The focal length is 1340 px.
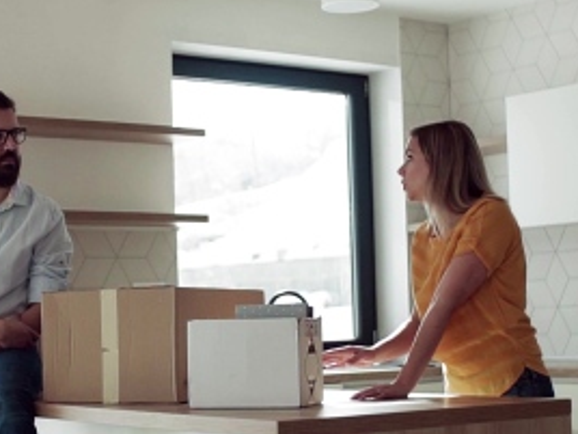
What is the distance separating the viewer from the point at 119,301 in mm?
2985

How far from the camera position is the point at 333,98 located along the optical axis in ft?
20.8

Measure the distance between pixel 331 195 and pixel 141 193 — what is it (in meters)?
1.28

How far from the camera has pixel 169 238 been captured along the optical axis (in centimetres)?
532

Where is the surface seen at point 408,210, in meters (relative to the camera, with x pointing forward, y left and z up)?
(6.28, -0.55, 0.03)

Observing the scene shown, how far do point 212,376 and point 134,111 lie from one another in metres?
2.69

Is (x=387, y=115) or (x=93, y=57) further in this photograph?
(x=387, y=115)

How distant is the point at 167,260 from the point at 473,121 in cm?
182

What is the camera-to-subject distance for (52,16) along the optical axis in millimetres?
5021

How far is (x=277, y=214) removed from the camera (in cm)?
604

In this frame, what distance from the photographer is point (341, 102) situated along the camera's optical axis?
250 inches

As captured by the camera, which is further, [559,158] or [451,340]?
[559,158]

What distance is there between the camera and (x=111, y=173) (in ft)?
17.1

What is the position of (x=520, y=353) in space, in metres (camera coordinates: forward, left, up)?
(3.15, -0.54, -0.32)

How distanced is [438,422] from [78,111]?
9.41 feet

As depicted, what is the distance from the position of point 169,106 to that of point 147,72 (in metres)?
0.16

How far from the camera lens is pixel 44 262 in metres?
3.34

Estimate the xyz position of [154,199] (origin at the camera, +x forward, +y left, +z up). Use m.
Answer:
(5.32, 0.54, 0.07)

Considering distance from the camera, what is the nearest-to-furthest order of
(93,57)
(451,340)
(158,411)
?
(158,411), (451,340), (93,57)

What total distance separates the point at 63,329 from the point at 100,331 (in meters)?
0.10

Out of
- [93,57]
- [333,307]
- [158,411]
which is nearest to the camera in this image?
[158,411]

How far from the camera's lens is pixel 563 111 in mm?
5464

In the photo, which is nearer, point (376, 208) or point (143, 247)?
point (143, 247)
